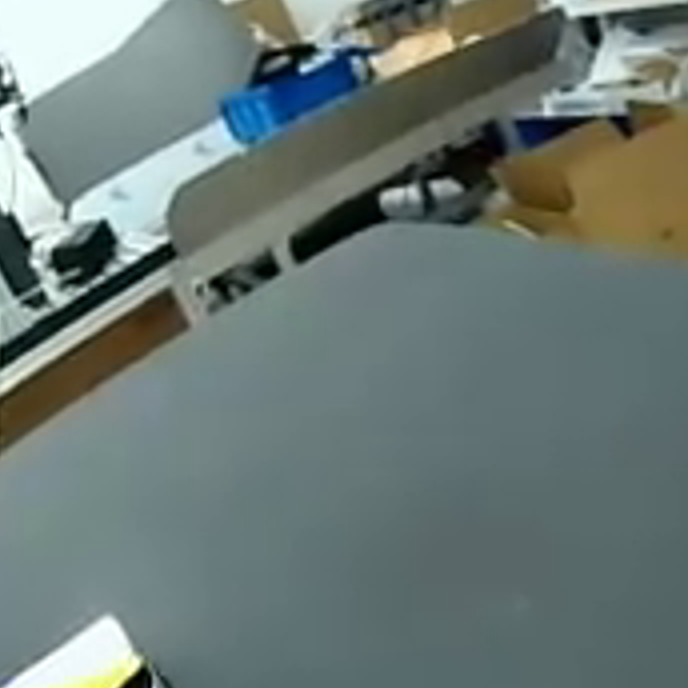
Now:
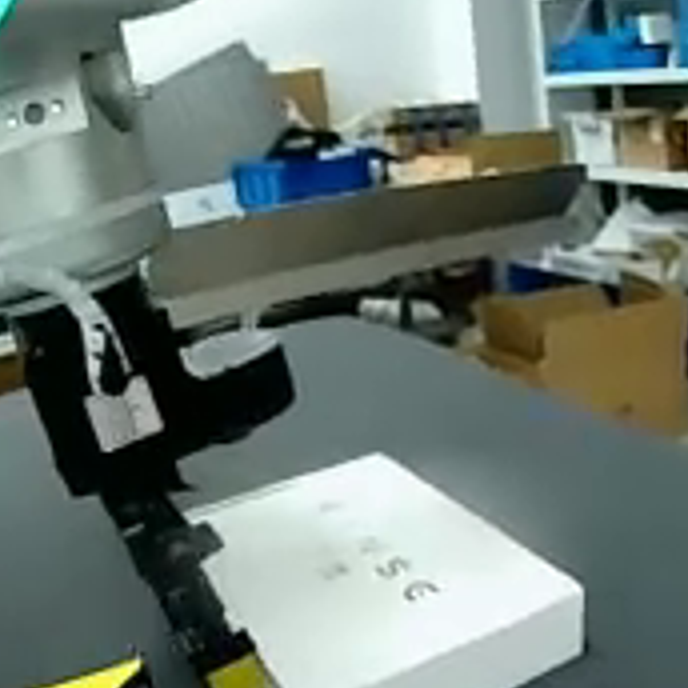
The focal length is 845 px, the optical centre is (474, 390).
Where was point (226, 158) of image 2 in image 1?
[209, 98]
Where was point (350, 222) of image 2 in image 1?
[348, 125]
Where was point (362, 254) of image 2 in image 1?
[369, 152]
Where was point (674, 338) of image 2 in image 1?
out of view
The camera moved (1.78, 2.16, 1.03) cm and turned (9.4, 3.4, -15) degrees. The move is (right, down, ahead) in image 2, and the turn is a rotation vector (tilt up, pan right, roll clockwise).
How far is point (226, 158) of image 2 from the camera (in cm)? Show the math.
Match in image 1: (209, 98)
Lens distortion: too large to triangulate
Depth by eye ≈ 314.8 cm
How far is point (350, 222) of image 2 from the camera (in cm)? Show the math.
Match in image 1: (348, 125)
Lens distortion: too large to triangulate
Depth by eye ≈ 214.0 cm
